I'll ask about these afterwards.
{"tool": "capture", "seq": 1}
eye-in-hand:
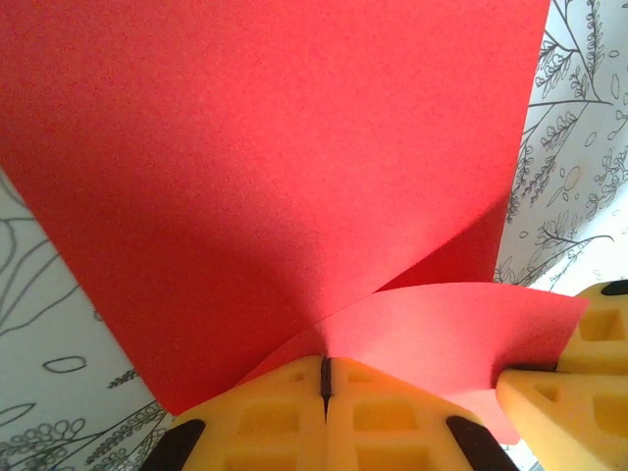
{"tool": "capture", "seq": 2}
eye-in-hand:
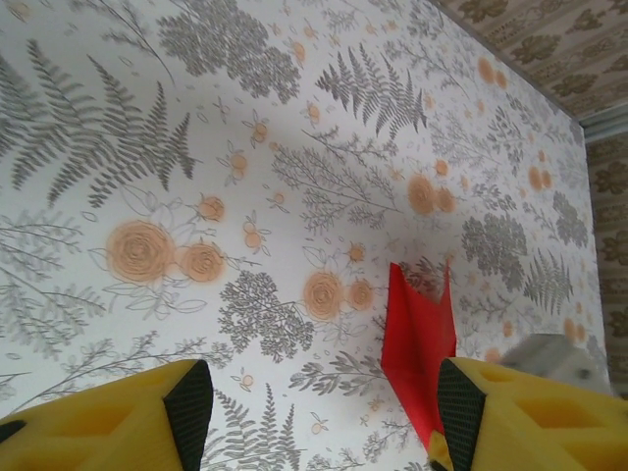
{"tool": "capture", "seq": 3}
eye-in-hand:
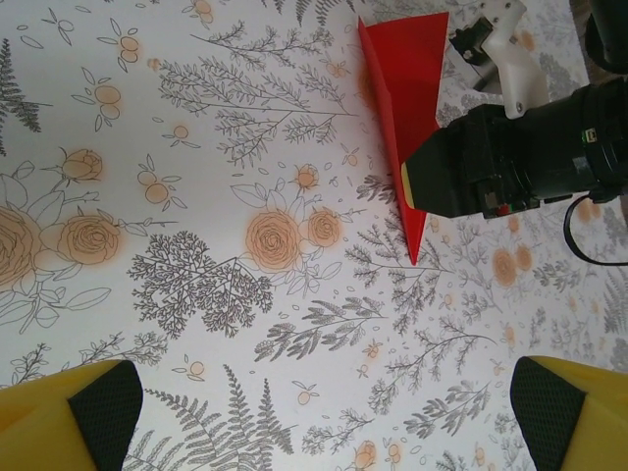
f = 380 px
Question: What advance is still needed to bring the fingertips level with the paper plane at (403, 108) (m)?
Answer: 0.277 m

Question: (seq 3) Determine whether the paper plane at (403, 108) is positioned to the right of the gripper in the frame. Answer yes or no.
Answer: yes

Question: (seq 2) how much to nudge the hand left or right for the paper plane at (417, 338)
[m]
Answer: right: 0.094 m

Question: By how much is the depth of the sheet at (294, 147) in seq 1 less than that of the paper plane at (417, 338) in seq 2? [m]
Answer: 0.302 m

